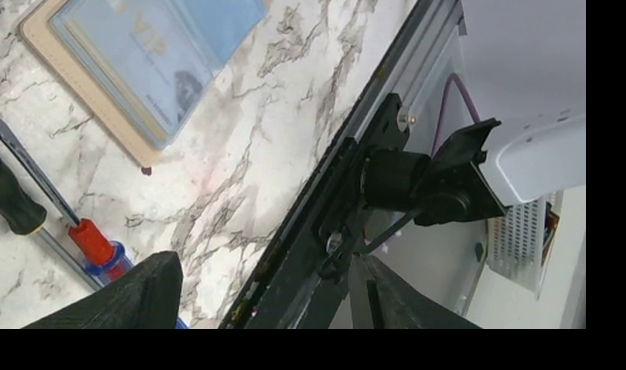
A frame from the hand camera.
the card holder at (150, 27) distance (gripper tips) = 8 inches.
